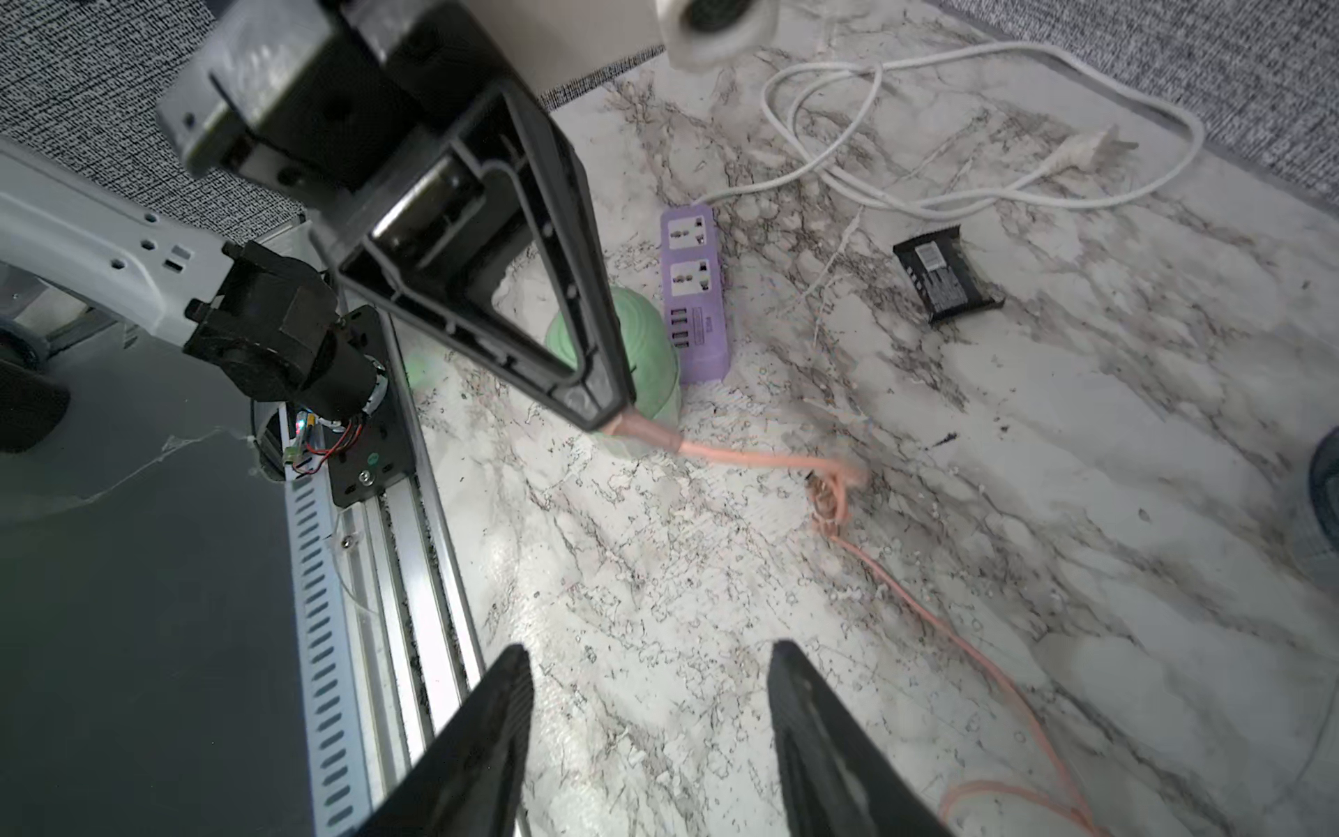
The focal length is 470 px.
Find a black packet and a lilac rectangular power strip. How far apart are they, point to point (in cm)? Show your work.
Black packet: at (932, 257), depth ≈ 38.7 cm
Lilac rectangular power strip: at (690, 257), depth ≈ 42.0 cm
Difference across the image ≈ 19.8 cm
Depth difference = 42.0 - 38.7 = 3.3 cm
Total distance = sqrt(difference across the image^2 + depth difference^2) = sqrt(19.8^2 + 3.3^2) = 20.1 cm
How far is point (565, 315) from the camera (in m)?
0.133
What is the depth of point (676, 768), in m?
0.283
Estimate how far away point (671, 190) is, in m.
0.510
